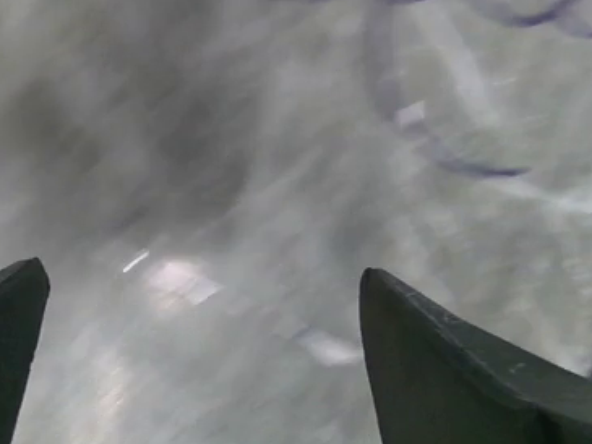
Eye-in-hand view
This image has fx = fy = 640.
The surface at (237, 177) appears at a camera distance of 8.1in.
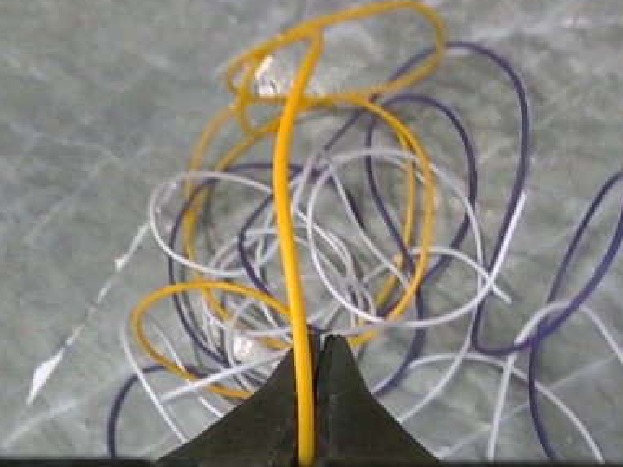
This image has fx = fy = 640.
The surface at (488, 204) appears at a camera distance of 8.0in.
